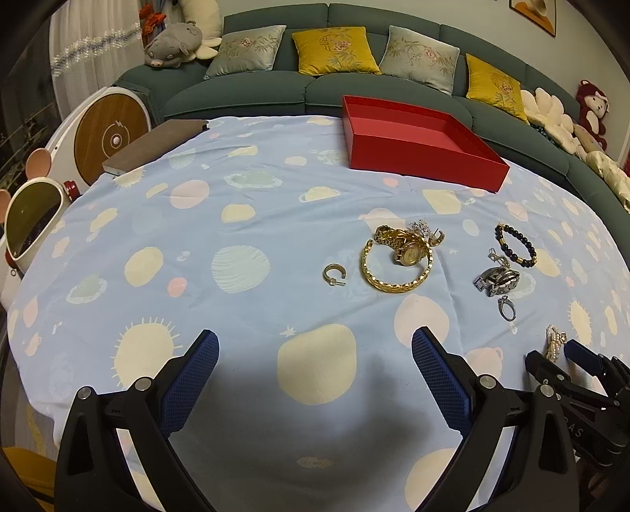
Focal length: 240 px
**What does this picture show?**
Black gripper jaws with blue pads reach over a pale blue patterned cloth where several pieces of jewelry and a red box are laid out.

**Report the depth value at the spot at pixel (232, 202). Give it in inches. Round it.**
9

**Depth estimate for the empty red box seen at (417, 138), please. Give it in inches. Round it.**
15

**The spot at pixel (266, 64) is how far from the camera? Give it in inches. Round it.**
36

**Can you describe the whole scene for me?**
A surface covered with a light blue patterned cloth holds gold and silver jewelry, a beaded bracelet, a red open box and a flat brown item. Behind it is a curved green sofa with cushions and stuffed toys. Black gripper jaws with blue pads come in from the bottom, and another dark gripper is at the right.

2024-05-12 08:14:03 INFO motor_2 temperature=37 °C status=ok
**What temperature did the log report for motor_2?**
37 °C

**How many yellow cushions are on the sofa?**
Two

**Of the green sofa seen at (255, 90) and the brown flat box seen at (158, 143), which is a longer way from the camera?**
green sofa

